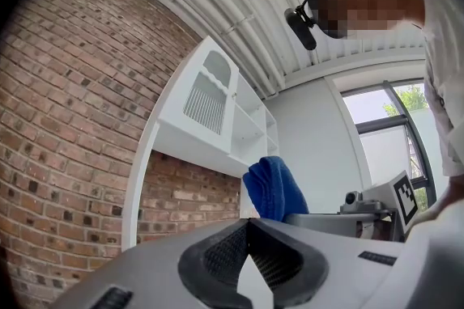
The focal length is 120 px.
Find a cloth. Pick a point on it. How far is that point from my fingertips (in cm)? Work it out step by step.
Where the fingertips would meet: pixel (255, 211), depth ≈ 11.0 cm
Cloth: pixel (276, 196), depth ≈ 11.3 cm
Forward = object depth - fingertip depth = 11.3 - 11.0 = 0.3 cm
Right of the fingertips ≈ 2.1 cm
Down from the fingertips ≈ -1.3 cm
Distance = √(forward² + right² + down²) = √(0.3² + 2.1² + (-1.3)²) = 2.5 cm
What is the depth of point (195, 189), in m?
0.680
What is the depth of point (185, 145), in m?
0.431
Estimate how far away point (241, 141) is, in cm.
101.2
